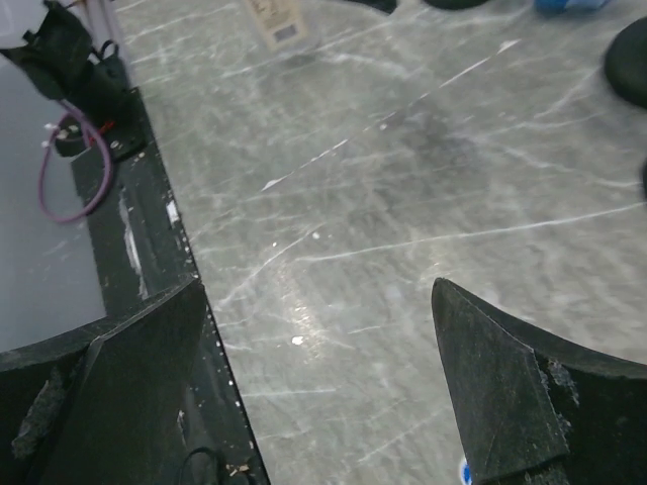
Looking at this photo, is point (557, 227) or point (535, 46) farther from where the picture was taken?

Point (535, 46)

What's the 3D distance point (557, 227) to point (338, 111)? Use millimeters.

262 mm

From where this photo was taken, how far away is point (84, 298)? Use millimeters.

463 mm

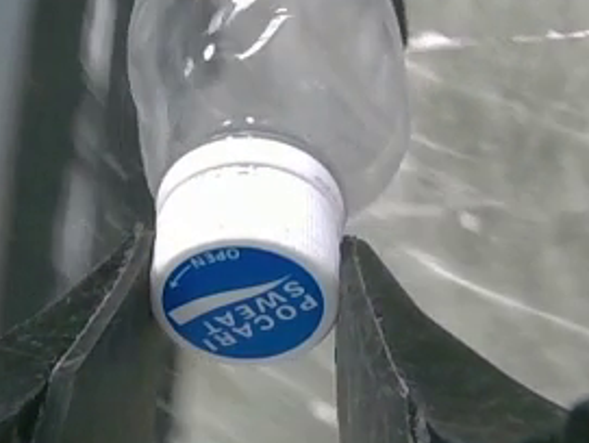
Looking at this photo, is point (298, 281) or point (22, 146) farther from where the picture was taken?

Point (22, 146)

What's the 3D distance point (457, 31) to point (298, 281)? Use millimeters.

296 mm

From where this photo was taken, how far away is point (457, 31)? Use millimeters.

398 mm

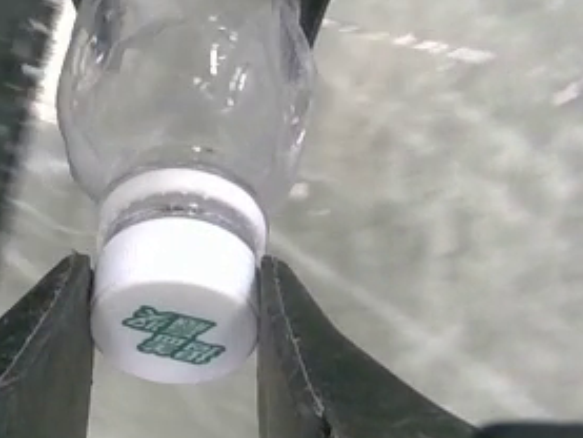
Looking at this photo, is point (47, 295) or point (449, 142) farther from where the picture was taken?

Point (449, 142)

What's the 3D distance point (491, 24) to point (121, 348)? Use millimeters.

332 mm

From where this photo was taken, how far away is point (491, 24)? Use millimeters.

421 mm

